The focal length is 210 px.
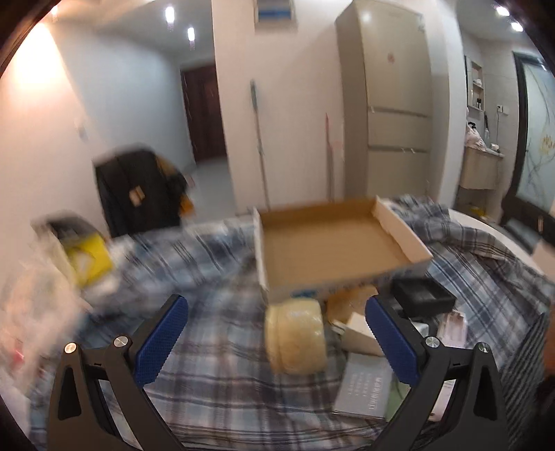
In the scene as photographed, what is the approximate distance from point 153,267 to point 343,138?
5.407 ft

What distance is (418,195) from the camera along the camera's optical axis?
1319 millimetres

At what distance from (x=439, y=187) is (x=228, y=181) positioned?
8.360 ft

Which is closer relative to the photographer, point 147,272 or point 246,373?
point 246,373

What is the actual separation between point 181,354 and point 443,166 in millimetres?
1887

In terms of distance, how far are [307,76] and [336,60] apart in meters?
0.289

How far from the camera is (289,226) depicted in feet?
1.296

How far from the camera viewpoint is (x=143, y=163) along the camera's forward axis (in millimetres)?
1116

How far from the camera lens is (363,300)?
0.701ft

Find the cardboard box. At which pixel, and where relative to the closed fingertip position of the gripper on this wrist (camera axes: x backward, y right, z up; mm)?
(332, 243), offset (-218, 92, 19)

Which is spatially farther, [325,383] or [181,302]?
[325,383]

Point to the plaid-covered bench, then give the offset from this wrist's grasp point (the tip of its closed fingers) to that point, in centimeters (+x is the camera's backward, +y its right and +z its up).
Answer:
(214,364), offset (-6.2, -6.8, -10.6)

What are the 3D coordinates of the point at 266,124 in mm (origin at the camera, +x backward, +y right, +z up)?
(-1460, -83, 830)

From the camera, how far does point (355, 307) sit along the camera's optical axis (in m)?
0.211

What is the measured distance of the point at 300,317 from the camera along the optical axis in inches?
6.46

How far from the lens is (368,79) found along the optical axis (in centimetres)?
89.5

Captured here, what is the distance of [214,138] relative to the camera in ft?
12.476

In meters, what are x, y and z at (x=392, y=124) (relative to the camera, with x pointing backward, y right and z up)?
(-1.040, 0.702, 0.669)

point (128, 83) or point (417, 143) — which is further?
point (128, 83)
